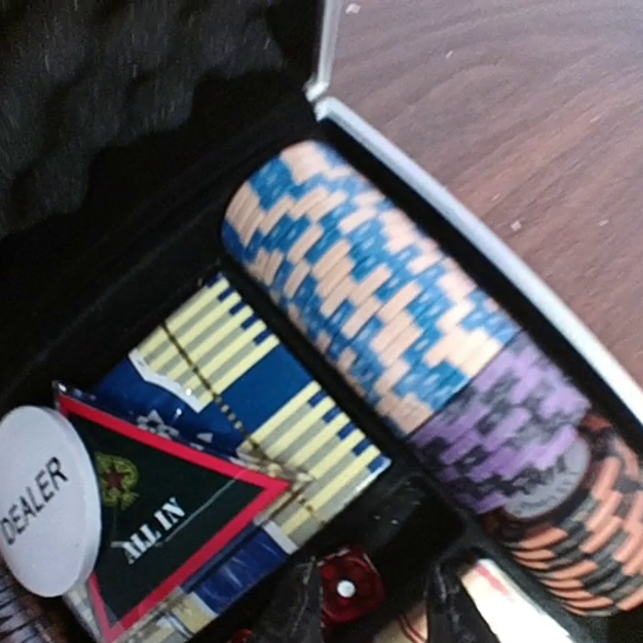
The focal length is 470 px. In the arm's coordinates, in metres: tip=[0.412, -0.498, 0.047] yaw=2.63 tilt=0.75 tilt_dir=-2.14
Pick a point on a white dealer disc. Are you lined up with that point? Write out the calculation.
White dealer disc: at (42, 484)
Going straight down, the gripper lands at: (370, 578)
Offset right in the image ≈ -0.077 m
Offset up in the image ≈ 0.017 m
Image right, in the arm's axes = (cos(yaw), sin(yaw)) = (cos(2.63), sin(2.63)) = (-0.872, 0.490)
Image up, in the arm's axes = (-sin(yaw), cos(yaw)) = (-0.490, -0.872)
Move = offset right × image right + offset up × image up = -0.077 × (-0.872, 0.490) + 0.017 × (-0.490, -0.872) = (0.059, -0.053) m
Target = tip + move = (0.412, -0.498) + (0.059, -0.053) = (0.471, -0.551) m
Distance to move = √(0.059² + (-0.053)²) = 0.079 m
Lined up (within 0.02 m)? 0.079 ≥ 0.02, so no
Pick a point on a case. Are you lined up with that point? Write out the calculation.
Case: at (87, 280)
Going straight down, the gripper lands at: (370, 578)
Offset right in the image ≈ -0.071 m
Offset up in the image ≈ 0.067 m
Image right, in the arm's axes = (cos(yaw), sin(yaw)) = (cos(2.63), sin(2.63)) = (-0.872, 0.490)
Image up, in the arm's axes = (-sin(yaw), cos(yaw)) = (-0.490, -0.872)
Move = offset right × image right + offset up × image up = -0.071 × (-0.872, 0.490) + 0.067 × (-0.490, -0.872) = (0.029, -0.093) m
Target = tip + move = (0.412, -0.498) + (0.029, -0.093) = (0.441, -0.591) m
Distance to move = √(0.029² + (-0.093)²) = 0.097 m
Lined up (within 0.02 m)? 0.097 ≥ 0.02, so no
